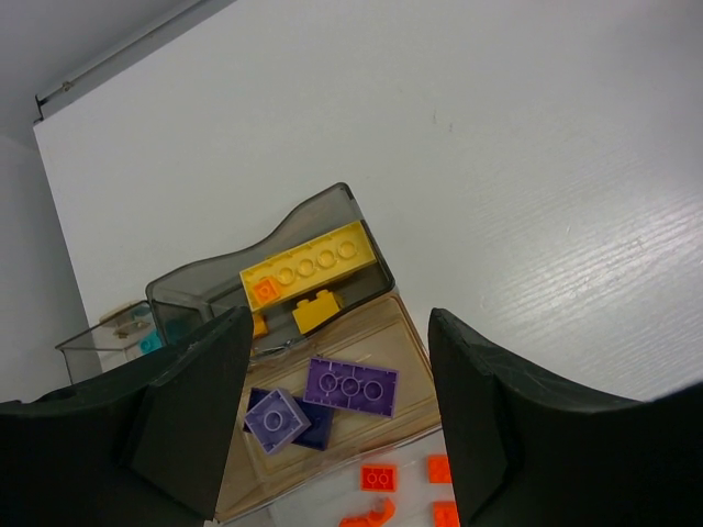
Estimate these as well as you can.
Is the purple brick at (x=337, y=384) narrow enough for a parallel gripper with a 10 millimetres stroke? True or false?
False.
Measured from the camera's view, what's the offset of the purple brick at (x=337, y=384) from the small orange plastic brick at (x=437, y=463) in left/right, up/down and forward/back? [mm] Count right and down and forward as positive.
-68, -53, 5
